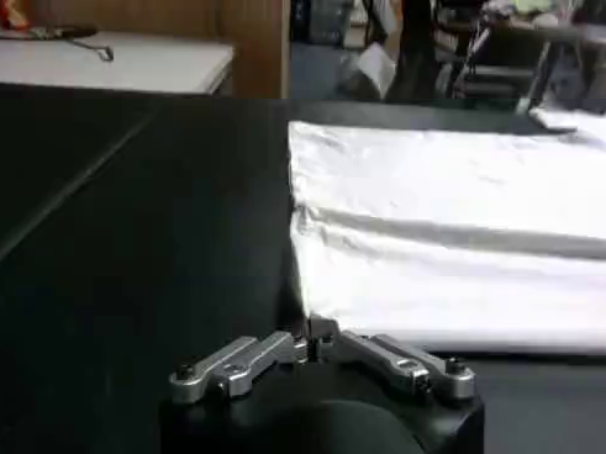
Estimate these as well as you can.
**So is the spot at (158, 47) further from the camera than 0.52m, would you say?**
Yes.

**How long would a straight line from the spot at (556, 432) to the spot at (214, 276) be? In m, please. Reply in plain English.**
About 0.198m.

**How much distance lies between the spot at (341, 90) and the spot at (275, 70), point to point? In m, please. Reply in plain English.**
They're about 2.983m apart.

